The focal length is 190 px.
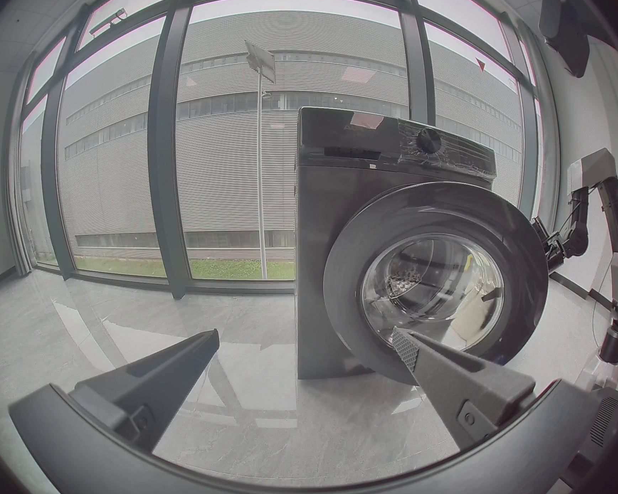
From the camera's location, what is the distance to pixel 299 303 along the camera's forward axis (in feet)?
1.508

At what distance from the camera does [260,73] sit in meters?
0.730

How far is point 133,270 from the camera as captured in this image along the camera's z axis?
3.467ft

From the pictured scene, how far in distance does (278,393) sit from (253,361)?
17.9 centimetres

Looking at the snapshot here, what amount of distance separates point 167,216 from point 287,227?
0.697 metres

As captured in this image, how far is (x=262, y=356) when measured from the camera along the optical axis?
2.274 feet

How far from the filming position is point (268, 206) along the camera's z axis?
39.78 inches

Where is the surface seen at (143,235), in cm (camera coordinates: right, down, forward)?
(-111.9, -6.5, 98.0)

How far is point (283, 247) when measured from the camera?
1.106 m

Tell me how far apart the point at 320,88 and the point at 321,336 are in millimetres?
1154

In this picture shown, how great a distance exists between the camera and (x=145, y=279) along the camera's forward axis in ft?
3.492

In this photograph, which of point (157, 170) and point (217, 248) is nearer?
point (157, 170)

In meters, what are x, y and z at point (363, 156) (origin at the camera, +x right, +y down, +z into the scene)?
(0.112, -0.184, 0.344)

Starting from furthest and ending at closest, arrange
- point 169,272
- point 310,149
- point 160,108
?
1. point 169,272
2. point 160,108
3. point 310,149

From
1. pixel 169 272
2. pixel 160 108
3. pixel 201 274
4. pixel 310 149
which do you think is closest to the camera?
pixel 310 149

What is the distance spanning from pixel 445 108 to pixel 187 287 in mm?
2063

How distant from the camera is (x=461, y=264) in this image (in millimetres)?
481

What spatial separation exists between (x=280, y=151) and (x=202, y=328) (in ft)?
3.315

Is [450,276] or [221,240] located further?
[221,240]

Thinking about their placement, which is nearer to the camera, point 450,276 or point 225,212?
point 450,276

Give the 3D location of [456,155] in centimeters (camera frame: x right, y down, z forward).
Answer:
(37.0, -22.2, 35.4)

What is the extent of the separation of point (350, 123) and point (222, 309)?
3.460ft

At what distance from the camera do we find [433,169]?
1.190 ft
